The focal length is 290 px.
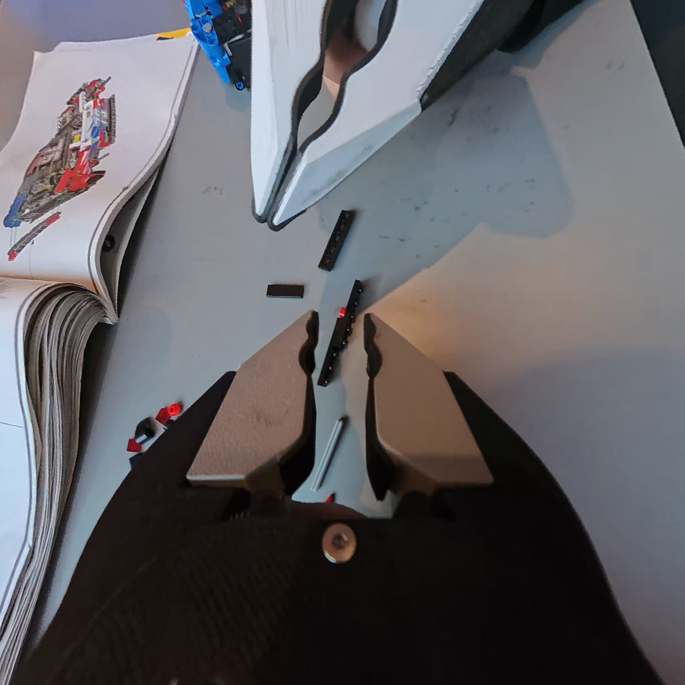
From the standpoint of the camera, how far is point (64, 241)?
198 mm

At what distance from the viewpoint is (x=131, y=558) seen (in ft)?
0.168

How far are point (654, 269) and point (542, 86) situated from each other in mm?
125

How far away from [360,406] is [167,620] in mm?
123

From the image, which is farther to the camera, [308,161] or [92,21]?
[92,21]

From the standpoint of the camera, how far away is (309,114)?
8.15 inches

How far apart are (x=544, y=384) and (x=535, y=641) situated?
12.7 cm

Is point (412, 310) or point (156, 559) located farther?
point (412, 310)

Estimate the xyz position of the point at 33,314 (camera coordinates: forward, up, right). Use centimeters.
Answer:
(16.7, 1.6, -17.9)

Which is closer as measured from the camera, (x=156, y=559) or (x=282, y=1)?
(x=156, y=559)

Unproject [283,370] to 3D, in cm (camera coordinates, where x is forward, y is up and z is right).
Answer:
(9.5, -0.9, -1.9)

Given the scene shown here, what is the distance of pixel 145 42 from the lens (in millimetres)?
266

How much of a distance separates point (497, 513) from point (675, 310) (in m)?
0.155

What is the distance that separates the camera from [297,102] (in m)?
0.091

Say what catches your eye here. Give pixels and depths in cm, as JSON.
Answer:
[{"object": "short black plate", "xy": [285, 290], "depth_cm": 18.1}, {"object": "red pin", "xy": [343, 313], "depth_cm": 16.6}, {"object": "instruction booklet", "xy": [92, 155], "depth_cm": 24.2}, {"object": "grey worktop", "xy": [556, 370], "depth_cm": 14.2}]

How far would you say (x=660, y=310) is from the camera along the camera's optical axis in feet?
0.448

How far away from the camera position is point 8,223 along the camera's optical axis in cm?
21.8

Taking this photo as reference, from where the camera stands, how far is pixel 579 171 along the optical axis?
15.7 centimetres
